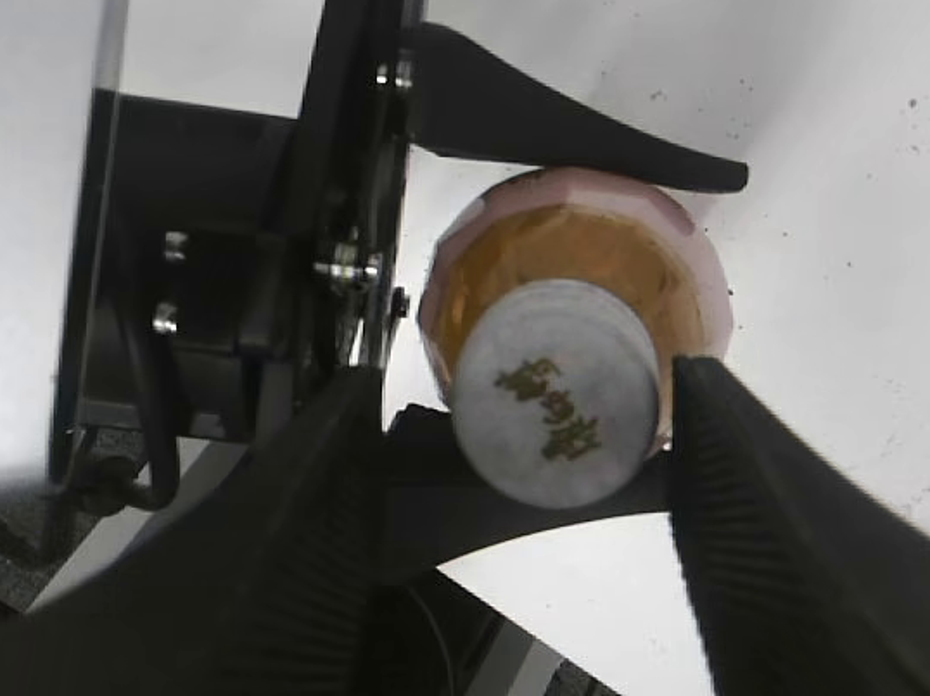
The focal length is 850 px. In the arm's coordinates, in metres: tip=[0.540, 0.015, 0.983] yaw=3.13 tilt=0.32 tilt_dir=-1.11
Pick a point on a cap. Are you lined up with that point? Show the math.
Cap: pixel (559, 404)
Where the gripper would land: (528, 428)
Offset right in the picture ≈ 0.006 m
Offset up in the picture ≈ 0.007 m
Picture right, in the arm's axes = (cos(yaw), sin(yaw)) = (cos(3.13), sin(3.13)) = (-1.000, 0.012)
Picture up, in the arm's axes = (-sin(yaw), cos(yaw)) = (-0.012, -1.000)
Move = offset right · picture right + offset up · picture up = 0.006 · (-1.000, 0.012) + 0.007 · (-0.012, -1.000) = (-0.006, -0.007) m
New position = tip + move = (0.540, 0.015) + (-0.006, -0.007) = (0.534, 0.008) m
Length of the move = √((-0.006)² + (-0.007)²) = 0.009 m
Lined up (within 0.02 m)? 0.009 < 0.02, so yes
